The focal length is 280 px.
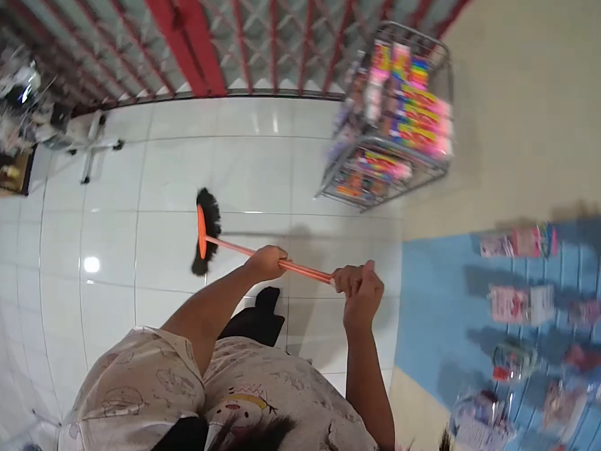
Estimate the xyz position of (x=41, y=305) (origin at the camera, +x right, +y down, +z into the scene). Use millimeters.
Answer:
(-1628, 504, 1105)

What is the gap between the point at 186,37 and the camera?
0.866 m

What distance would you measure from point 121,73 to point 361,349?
5.007 feet

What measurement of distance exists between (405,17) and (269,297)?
135.3 cm

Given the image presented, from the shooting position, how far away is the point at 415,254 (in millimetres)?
1179

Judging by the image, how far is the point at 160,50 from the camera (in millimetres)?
918

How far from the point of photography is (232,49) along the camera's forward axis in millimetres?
1011

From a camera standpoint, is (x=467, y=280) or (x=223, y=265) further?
(x=223, y=265)

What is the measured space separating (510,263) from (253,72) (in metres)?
1.336

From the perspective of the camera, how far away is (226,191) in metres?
1.325

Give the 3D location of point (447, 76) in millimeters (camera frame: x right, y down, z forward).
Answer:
(478, -472, 695)

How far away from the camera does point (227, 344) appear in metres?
0.522

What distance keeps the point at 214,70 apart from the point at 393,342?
5.360 ft

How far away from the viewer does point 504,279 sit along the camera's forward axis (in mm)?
625

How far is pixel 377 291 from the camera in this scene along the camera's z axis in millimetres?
399

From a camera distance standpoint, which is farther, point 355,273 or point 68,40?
point 68,40

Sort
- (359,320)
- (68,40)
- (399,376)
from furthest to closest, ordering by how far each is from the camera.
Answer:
(399,376)
(68,40)
(359,320)

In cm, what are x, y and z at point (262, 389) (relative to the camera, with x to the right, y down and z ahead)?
(-3.3, 15.4, 22.5)

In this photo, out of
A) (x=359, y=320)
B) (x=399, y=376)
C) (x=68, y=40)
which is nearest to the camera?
(x=359, y=320)

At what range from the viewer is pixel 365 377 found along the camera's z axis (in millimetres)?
376

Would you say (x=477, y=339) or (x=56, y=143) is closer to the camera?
(x=477, y=339)

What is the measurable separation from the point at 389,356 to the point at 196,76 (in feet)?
5.725

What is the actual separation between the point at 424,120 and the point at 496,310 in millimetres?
493
